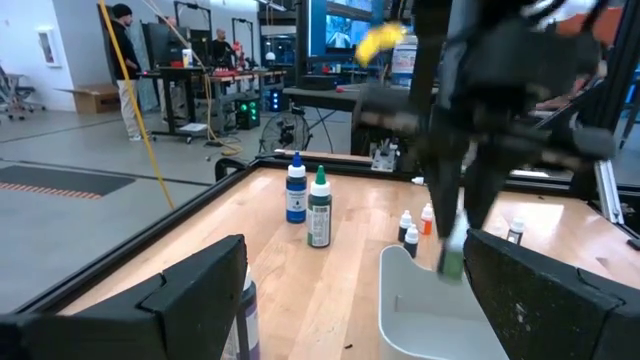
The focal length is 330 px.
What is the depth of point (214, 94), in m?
3.631
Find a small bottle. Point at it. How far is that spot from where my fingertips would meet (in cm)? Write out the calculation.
Where the fingertips would meet: pixel (352, 239), depth ≈ 11.0 cm
Small bottle: pixel (296, 173), depth ≈ 49.3 cm
Forward = object depth - fingertip depth = 49.3 - 11.0 = 38.3 cm
Right of the fingertips ≈ -5.0 cm
Down from the fingertips ≈ -3.4 cm
Distance = sqrt(forward^2 + right^2 + down^2) = sqrt(38.3^2 + (-5.0)^2 + (-3.4)^2) = 38.8 cm
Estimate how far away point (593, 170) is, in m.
0.620
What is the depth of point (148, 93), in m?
4.178
